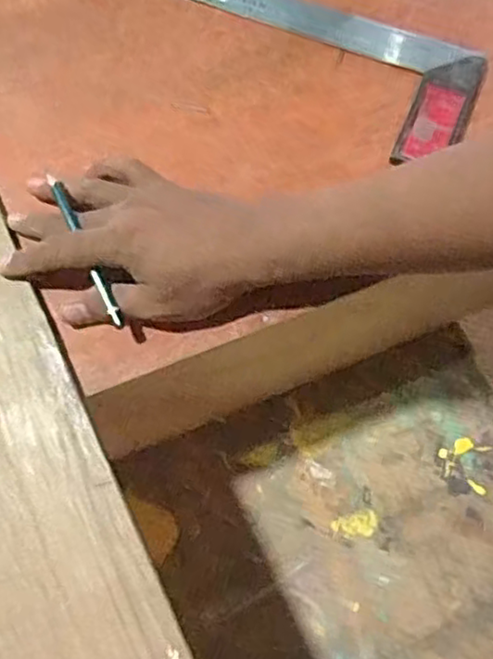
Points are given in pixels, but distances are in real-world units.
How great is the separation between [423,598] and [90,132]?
1.590 ft

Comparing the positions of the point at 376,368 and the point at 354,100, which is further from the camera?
the point at 376,368

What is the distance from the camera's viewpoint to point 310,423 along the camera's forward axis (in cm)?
64.7

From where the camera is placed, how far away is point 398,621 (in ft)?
1.92

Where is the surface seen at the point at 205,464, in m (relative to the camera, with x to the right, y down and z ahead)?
(-0.038, 0.127, 0.636)

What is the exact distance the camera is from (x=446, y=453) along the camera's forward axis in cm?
63.3

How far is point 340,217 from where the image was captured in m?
0.41

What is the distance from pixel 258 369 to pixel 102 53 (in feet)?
1.05

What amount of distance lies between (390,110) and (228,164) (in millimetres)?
139

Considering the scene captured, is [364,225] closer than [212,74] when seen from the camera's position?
Yes

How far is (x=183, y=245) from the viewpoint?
17.03 inches

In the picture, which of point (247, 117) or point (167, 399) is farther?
point (167, 399)

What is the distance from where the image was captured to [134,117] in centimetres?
53.2

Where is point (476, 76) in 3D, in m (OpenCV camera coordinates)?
(0.183, -0.201, 0.517)

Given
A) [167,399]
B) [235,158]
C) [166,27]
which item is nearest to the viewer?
[235,158]

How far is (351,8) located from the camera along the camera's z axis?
21.95 inches

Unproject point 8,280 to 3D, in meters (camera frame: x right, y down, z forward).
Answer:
(-0.166, -0.034, 0.473)

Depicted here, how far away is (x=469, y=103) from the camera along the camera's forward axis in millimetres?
512

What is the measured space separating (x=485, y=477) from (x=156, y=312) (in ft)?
1.20

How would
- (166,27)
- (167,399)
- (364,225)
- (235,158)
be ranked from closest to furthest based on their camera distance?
(364,225)
(235,158)
(166,27)
(167,399)

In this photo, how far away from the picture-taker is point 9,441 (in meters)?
0.44

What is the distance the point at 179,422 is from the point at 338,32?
0.38m

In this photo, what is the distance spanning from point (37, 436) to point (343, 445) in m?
0.31
